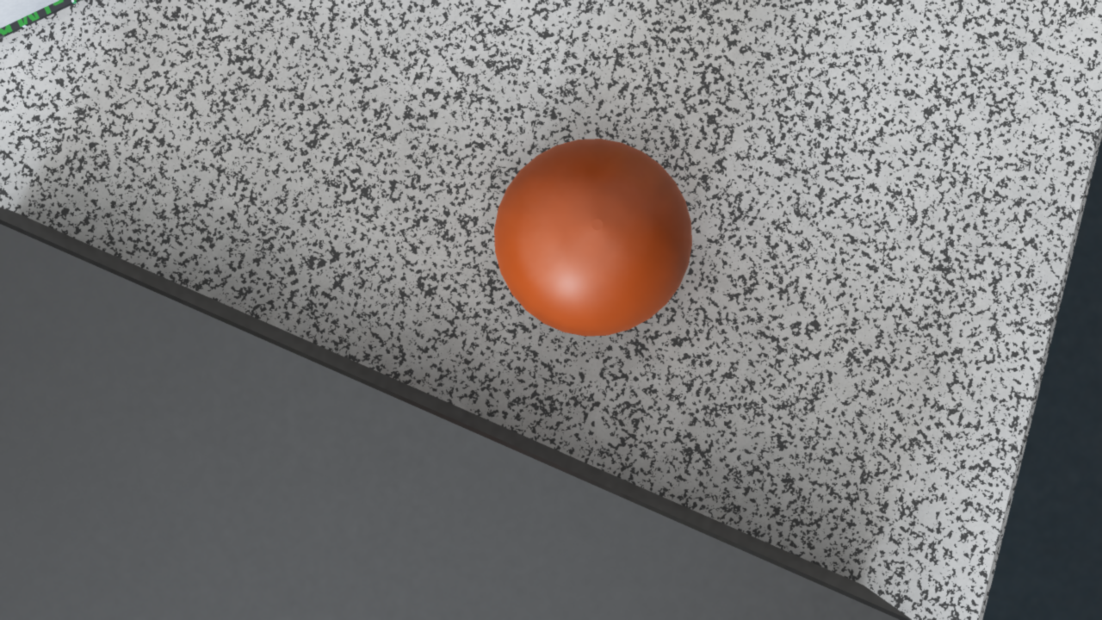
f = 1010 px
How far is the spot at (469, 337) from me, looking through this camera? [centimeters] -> It's 26cm away.
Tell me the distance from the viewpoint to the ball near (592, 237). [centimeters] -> It's about 21cm away.
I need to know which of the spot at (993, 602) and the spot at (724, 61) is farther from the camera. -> The spot at (993, 602) is farther.
